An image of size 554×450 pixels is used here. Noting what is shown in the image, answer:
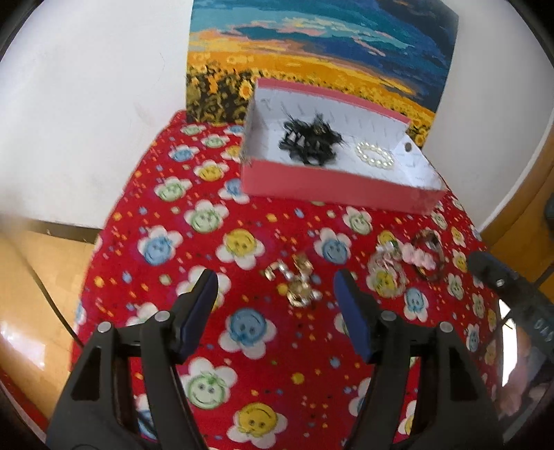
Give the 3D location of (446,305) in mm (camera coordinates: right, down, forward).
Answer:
(193, 95, 164)

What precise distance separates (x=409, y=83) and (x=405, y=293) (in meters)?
0.369

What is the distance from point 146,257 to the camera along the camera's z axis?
0.521ft

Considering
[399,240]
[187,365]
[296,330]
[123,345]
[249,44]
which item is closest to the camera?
[123,345]

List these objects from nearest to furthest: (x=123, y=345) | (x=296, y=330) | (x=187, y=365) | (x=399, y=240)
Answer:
(x=123, y=345) → (x=187, y=365) → (x=296, y=330) → (x=399, y=240)

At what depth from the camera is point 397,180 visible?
0.294 meters

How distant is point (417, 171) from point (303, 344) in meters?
0.323

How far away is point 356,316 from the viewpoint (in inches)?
3.05

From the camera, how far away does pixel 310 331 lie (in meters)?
0.143

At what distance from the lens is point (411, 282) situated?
0.181 meters

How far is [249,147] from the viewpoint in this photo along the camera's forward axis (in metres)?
0.280

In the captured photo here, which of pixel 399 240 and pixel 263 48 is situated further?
pixel 263 48

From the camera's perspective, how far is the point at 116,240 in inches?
6.32

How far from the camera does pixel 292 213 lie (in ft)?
0.708

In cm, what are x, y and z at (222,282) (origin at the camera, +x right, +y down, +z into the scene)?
(-4.0, 4.8, 16.0)

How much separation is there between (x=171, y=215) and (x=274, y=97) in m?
0.226

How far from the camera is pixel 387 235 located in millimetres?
218

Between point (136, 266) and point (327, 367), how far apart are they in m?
0.173

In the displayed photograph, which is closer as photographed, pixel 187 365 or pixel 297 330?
pixel 187 365

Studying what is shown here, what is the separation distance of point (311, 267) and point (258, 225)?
0.063m

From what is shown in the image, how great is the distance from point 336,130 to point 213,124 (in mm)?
209

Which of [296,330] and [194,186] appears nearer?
[296,330]

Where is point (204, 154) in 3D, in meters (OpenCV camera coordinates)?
(-0.092, -0.088, 0.261)
